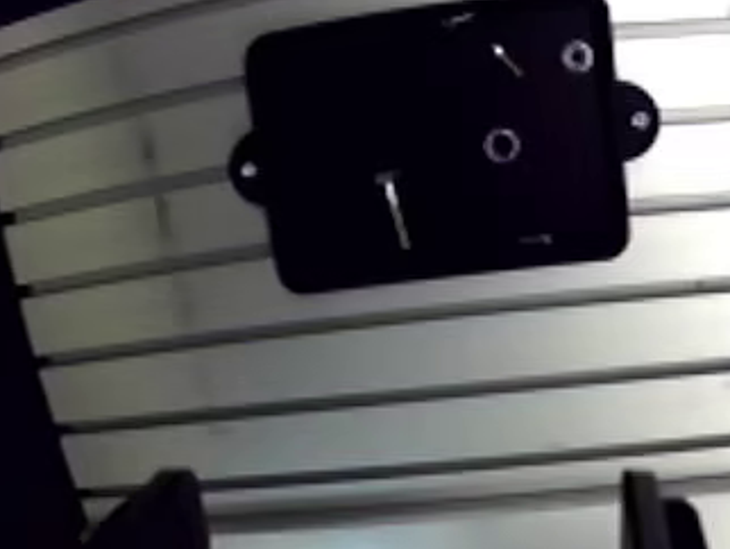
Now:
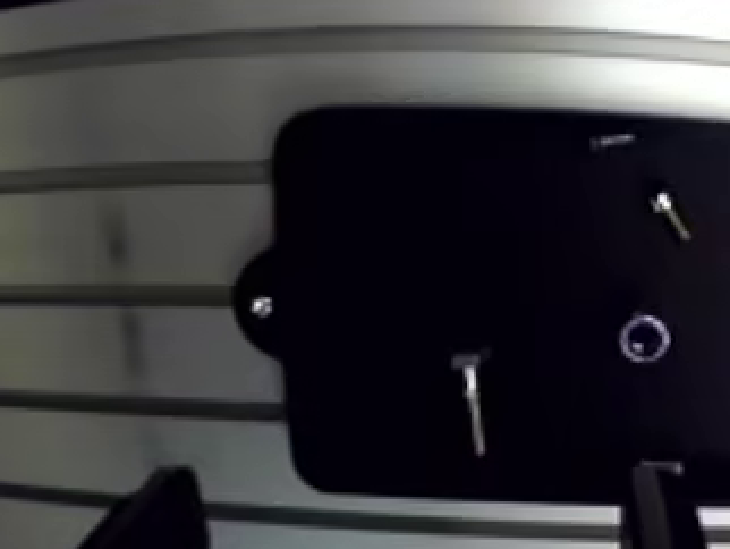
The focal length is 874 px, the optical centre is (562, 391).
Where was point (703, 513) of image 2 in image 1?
[579, 278]
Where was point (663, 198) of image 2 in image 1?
[497, 48]
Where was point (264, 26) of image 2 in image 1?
out of view
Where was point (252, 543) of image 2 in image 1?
[264, 357]
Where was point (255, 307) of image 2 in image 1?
[244, 172]
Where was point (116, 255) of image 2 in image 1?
[148, 158]
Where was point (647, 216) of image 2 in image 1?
[491, 64]
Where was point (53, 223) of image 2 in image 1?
[101, 145]
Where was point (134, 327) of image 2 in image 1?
[164, 207]
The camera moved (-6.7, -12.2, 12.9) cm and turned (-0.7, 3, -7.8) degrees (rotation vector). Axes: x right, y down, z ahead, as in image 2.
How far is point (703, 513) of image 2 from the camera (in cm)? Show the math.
Same point in image 1: (579, 278)
Lens distortion: small
Corrected for the turn = (579, 278) rotated by (0.7, -3, 7.8) degrees = (549, 267)
Parallax in y = 267 − 513 = -246 px
Pixels from centre = 267 − 391 = -124 px
Depth = (focal length × move down − pixels from centre × move ahead) ÷ parallax = (874 × (-12.2) − (-124) × 12.9) ÷ (-246) = (-10662.8 − (-1599.6)) ÷ (-246) = -9063.2 ÷ (-246) = 36.8 cm
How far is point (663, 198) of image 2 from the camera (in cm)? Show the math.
Same point in image 1: (497, 48)
Lens distortion: too large to triangulate
Depth ≈ 30.2 cm
